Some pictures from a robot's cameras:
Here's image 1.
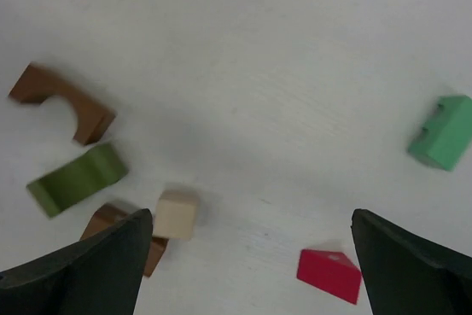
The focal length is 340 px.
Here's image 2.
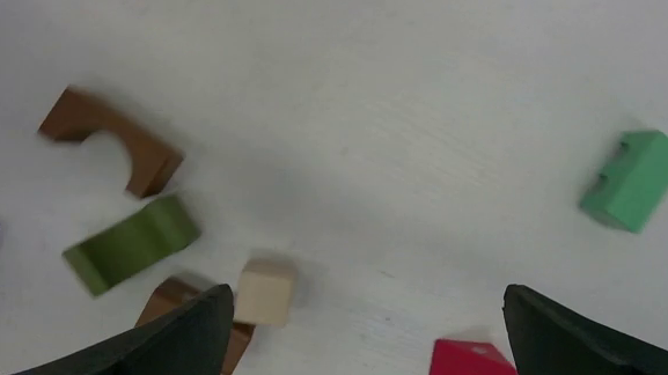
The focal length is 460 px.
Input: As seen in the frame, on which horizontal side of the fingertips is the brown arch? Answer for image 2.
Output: left
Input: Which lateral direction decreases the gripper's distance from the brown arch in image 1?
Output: left
